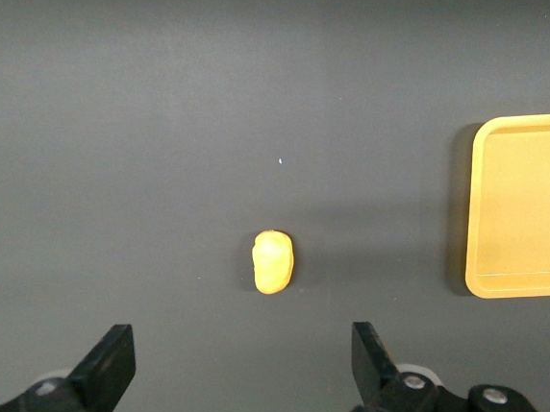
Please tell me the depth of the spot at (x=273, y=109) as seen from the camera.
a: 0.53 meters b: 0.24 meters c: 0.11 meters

a

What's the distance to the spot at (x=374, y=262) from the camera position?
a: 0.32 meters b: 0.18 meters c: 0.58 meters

c

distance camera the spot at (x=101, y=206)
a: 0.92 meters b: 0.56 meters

b

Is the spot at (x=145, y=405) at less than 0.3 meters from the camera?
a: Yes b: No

b

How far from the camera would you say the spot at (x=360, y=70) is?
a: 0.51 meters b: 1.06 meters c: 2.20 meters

a

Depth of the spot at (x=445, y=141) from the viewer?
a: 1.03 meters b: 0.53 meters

b

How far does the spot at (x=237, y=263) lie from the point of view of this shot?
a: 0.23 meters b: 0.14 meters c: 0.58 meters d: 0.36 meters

c

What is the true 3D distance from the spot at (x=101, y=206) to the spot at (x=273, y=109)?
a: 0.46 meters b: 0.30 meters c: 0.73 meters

b

